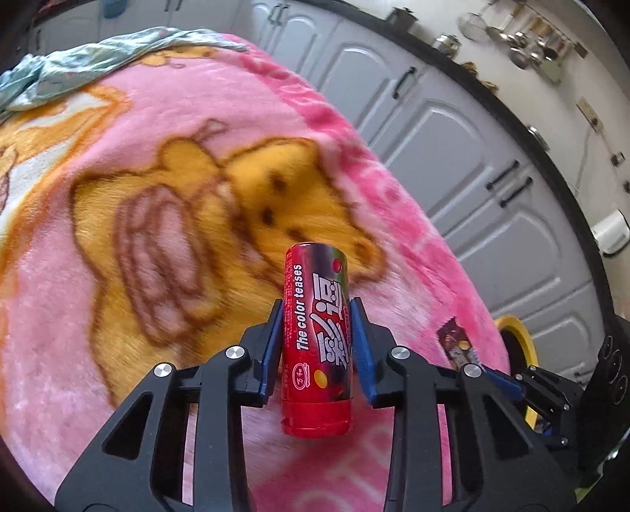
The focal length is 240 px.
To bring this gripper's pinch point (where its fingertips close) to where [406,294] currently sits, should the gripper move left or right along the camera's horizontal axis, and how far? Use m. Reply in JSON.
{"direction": "right", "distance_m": 0.069}

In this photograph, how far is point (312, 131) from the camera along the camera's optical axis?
0.722 ft

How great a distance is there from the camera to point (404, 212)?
222mm

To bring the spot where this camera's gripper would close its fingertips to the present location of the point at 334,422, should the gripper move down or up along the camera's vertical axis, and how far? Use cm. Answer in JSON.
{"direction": "down", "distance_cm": 3.3}

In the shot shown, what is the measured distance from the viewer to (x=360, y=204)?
0.201 m

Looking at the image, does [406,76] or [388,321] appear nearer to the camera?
[388,321]

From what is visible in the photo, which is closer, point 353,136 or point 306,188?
point 306,188

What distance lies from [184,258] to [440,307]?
192 millimetres

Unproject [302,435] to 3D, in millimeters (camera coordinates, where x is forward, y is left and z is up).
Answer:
(75, 5, -73)

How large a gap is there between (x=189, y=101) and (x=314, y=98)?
0.515ft

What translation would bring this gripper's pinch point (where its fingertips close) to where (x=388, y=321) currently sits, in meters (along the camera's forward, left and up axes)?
(0.022, -0.049, -0.013)

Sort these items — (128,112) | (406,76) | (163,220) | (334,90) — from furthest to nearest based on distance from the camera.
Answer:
(334,90), (406,76), (128,112), (163,220)

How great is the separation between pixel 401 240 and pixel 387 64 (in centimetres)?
70.7

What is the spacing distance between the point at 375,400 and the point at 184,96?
28.0 centimetres

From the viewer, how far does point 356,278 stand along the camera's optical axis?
0.160m

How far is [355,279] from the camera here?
0.523 feet

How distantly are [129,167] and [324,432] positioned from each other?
0.192m

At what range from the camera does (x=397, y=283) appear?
6.86 inches

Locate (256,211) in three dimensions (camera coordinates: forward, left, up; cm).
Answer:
(14.9, 3.7, 2.5)

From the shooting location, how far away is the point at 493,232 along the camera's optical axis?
56.5cm

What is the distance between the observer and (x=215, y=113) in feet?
0.608

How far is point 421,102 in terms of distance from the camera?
0.570 m

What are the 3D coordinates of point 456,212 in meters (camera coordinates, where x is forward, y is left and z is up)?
(0.641, -0.428, 0.117)

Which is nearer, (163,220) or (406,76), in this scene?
(163,220)

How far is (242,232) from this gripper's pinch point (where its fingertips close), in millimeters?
63

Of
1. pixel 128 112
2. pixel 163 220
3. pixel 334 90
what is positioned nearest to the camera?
pixel 163 220

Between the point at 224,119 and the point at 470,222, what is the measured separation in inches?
27.37
